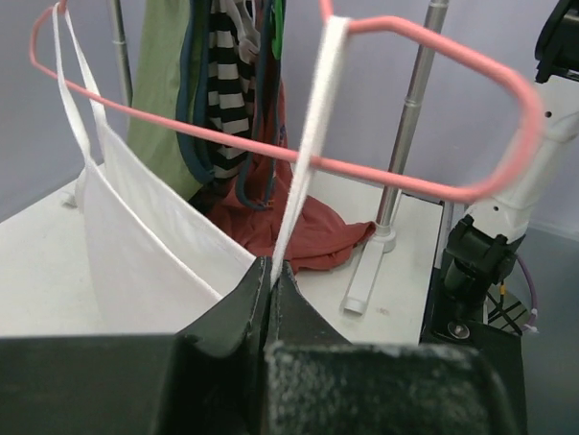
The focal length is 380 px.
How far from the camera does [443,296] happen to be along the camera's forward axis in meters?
0.575

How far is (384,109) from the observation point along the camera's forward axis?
2.548ft

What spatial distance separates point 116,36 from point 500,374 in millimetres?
787

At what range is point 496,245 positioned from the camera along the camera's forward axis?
0.470 metres

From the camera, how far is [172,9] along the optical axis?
50.0 cm

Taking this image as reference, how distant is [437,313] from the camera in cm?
54.9

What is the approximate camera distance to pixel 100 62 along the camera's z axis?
2.511 ft

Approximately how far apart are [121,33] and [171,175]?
0.342 m

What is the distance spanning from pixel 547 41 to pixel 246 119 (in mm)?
352

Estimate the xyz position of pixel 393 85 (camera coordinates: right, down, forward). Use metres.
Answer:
(0.204, -0.258, 0.745)

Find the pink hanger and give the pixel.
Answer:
[403, 180]

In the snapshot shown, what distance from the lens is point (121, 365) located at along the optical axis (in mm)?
32

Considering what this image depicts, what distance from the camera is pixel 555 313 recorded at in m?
0.580

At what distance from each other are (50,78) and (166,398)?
81.1 cm

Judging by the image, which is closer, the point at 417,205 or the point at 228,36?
the point at 228,36

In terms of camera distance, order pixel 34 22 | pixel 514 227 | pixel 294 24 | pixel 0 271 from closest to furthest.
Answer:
pixel 514 227 → pixel 0 271 → pixel 34 22 → pixel 294 24

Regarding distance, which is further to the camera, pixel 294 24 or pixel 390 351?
pixel 294 24

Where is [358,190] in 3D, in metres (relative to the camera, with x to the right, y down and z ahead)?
(0.148, -0.057, 0.806)
